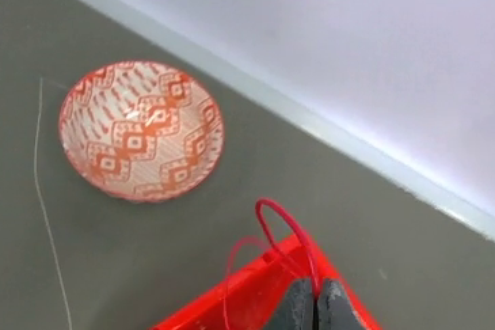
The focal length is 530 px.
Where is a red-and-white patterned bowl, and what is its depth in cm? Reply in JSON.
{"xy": [141, 132], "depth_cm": 43.7}
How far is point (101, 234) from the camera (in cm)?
41.0
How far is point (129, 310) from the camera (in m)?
0.40
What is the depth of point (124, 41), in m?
0.48
